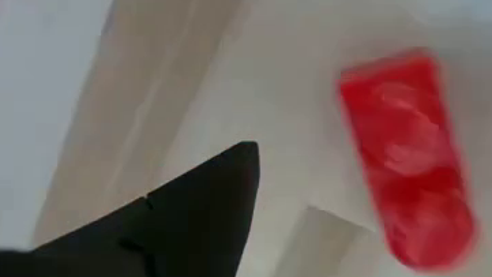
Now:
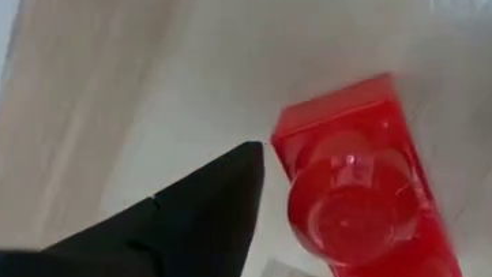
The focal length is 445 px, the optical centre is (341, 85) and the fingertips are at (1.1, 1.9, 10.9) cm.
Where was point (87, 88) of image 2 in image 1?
[166, 58]
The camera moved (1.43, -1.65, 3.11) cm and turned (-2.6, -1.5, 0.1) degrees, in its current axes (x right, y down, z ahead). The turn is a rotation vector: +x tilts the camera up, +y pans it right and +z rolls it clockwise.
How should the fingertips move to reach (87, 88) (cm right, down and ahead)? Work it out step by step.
In image 1: (166, 58)
Lens distortion: small
With the camera's turn undone = (166, 58) rotated by (2.6, 1.5, -0.1) degrees = (179, 38)
Parallax in x = 179 − 87 = 92 px
Pixels from centre = 179 − 341 = -162 px
Depth = (focal length × move right − pixels from centre × move ahead) / parallax = (445 × 1.43 − (-162) × 3.11) / 92 = (636.35 − (-503.82)) / 92 = 1140.17 / 92 = 12.4 cm
Right of the camera = (x − centre x) × depth / focal length = (87 − 341) × 12.4 / 445 = -7.1 cm
Down from the camera = (y − centre y) × depth / focal length = (88 − 85) × 12.4 / 445 = 0.1 cm
From the fingertips = (right, down, depth) − fingertips = (-7.1, 0.1, 12.4) − (1.1, 1.9, 10.9) = (-8.2, -1.8, 1.5) cm
Between the fingers? no
